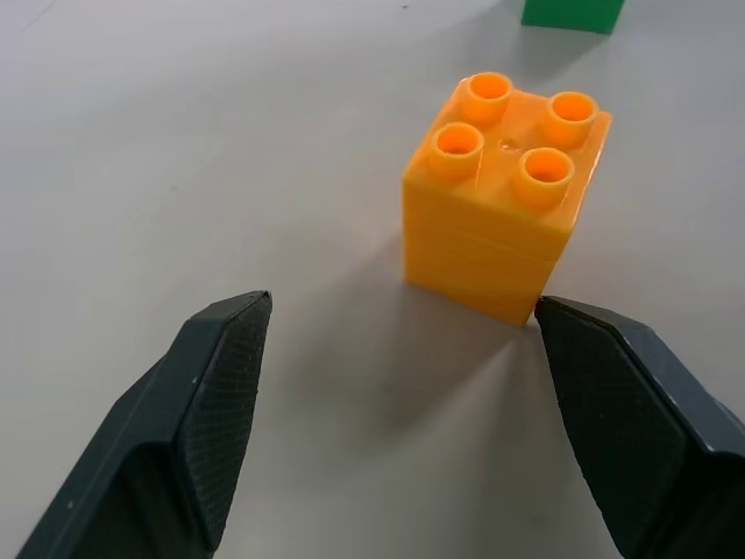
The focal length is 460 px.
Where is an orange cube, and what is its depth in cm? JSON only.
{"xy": [497, 177], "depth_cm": 8.8}
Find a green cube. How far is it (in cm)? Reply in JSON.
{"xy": [575, 18], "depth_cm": 15.9}
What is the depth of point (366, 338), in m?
0.110
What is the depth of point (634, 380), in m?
0.066
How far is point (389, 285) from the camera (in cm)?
11.7
